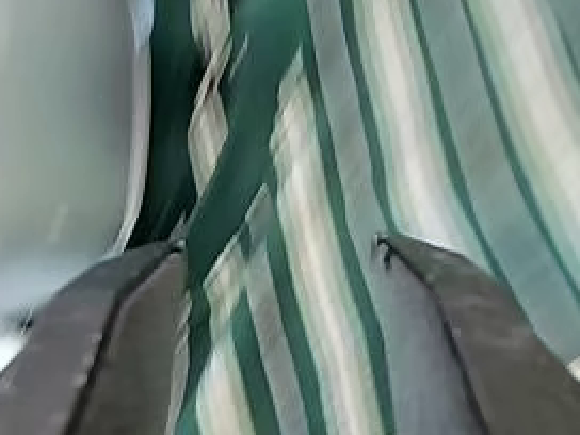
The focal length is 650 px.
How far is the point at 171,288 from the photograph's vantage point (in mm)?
88

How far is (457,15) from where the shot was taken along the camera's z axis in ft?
0.68

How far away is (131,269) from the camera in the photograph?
8.3 centimetres

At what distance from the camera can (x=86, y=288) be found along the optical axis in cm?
7.9

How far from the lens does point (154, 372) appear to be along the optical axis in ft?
0.27

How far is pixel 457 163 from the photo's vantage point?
197 mm

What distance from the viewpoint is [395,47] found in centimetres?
21.7
